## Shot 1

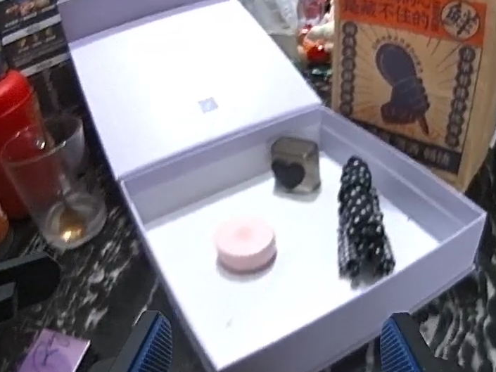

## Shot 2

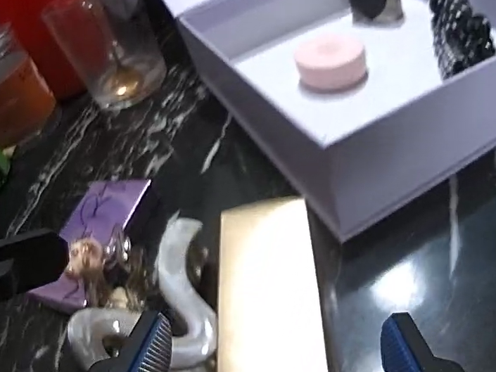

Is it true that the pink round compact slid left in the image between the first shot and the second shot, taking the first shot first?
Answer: no
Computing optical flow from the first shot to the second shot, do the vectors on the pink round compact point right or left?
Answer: right
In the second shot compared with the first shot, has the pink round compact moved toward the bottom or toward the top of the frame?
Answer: toward the top
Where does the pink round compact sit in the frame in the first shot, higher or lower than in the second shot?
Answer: lower
